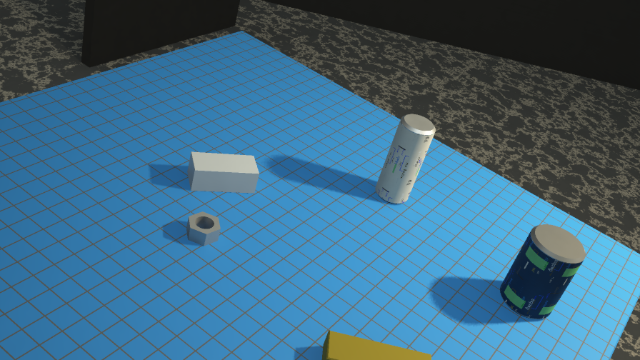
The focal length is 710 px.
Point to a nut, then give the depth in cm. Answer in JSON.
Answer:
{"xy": [203, 228], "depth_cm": 89.4}

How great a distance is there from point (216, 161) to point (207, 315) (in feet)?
0.851

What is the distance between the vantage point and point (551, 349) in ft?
2.982

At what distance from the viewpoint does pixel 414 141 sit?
1016mm

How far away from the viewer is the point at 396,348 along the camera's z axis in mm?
803

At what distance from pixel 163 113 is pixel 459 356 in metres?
0.588

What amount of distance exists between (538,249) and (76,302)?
0.556 meters

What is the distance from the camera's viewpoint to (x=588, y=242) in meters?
1.137

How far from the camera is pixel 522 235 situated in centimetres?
110.5

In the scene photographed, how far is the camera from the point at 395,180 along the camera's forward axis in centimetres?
105.6

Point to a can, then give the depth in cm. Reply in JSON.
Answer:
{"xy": [542, 271], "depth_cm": 90.2}

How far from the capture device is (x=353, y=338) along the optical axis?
0.799 m

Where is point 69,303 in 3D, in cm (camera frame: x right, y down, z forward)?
(-27.1, 13.4, 77.0)

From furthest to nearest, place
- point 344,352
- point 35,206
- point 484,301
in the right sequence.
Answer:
point 484,301
point 35,206
point 344,352

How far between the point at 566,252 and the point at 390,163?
11.15 inches

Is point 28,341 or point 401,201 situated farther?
point 401,201

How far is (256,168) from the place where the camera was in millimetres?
1002

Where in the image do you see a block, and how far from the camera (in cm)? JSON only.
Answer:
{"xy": [222, 173], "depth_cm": 97.9}

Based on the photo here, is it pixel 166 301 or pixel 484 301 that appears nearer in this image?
pixel 166 301

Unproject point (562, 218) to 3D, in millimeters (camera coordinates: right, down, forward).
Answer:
(401, 63, 1177)
